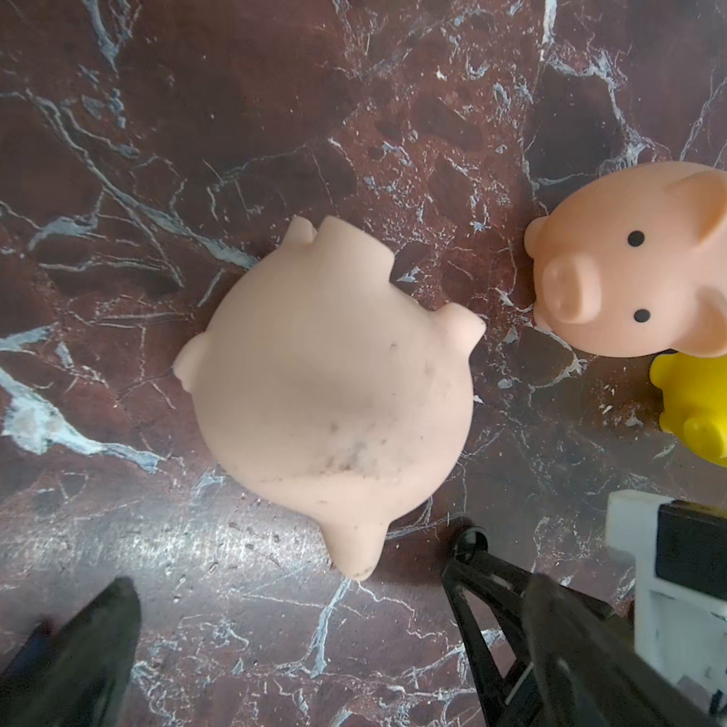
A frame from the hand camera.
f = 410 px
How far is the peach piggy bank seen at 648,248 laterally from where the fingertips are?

right by 15.8cm

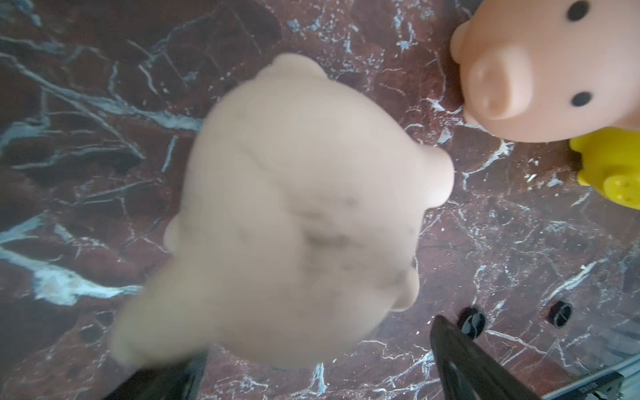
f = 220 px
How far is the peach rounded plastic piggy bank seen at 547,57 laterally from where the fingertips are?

right by 11.2cm

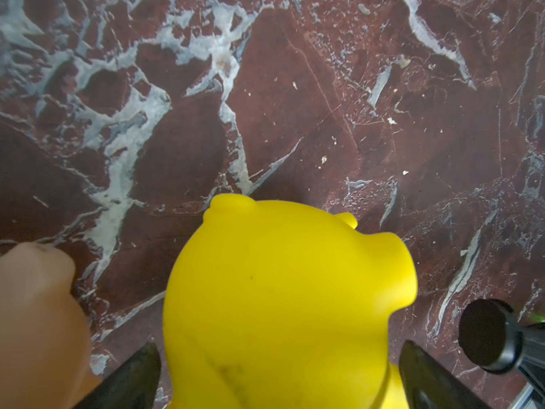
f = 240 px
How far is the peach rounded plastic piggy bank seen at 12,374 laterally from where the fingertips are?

left by 8.7cm

